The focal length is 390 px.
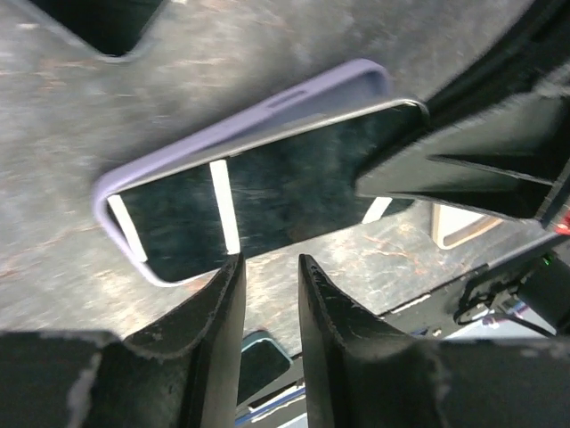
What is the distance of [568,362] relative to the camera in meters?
0.033

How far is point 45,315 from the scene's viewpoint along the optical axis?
0.642 ft

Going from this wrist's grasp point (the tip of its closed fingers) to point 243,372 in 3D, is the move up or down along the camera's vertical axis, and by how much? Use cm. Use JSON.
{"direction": "down", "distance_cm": 10.5}

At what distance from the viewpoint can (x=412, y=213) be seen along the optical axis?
11.38 inches

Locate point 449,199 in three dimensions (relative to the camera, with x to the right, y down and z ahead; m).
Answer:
(0.076, -0.007, 0.181)

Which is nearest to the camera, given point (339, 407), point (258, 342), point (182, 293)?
point (339, 407)

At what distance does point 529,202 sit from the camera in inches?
6.65

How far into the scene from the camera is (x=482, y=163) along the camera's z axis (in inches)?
6.38

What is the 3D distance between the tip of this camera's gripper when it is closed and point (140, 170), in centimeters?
7.2

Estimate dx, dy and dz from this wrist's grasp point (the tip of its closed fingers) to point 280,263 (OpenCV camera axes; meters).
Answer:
(0.002, 0.014, 0.105)

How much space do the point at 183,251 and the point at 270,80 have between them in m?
0.094

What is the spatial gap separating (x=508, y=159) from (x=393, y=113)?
5.1 cm

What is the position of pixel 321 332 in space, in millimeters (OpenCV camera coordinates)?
(8, 24, 79)

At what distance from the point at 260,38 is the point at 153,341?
13.4 cm

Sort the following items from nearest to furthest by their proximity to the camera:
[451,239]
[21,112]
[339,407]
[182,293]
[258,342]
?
1. [339,407]
2. [21,112]
3. [182,293]
4. [258,342]
5. [451,239]

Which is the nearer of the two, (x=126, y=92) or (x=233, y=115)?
(x=126, y=92)

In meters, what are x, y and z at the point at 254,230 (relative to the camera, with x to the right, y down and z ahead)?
(-0.016, 0.009, 0.203)

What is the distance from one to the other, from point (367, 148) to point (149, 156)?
99 millimetres

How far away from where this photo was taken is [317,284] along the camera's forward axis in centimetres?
10.9

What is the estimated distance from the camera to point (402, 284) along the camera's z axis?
13.72 inches

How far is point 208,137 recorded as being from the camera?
6.85 inches

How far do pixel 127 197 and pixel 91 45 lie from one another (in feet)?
0.202

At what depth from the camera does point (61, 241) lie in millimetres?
175

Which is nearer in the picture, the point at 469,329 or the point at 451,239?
the point at 451,239

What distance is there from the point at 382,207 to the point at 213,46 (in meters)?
0.118

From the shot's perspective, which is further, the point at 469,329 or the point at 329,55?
the point at 469,329

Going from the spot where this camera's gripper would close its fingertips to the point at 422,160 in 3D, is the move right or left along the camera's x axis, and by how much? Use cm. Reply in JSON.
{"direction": "right", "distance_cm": 6.6}
